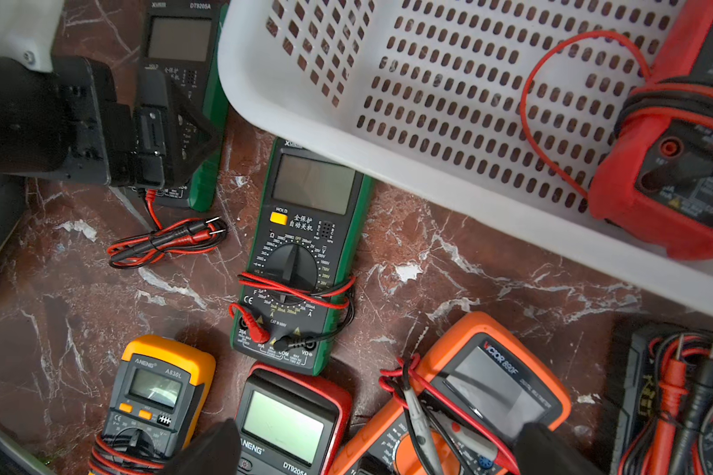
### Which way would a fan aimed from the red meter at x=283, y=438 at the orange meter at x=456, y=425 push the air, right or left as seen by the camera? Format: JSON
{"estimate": "right"}

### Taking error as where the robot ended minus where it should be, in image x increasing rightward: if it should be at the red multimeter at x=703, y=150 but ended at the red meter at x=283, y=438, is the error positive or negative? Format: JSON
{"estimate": "negative"}

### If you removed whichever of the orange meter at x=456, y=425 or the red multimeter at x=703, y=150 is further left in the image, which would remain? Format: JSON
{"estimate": "the red multimeter"}

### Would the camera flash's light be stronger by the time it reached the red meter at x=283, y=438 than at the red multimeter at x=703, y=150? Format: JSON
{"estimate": "no"}

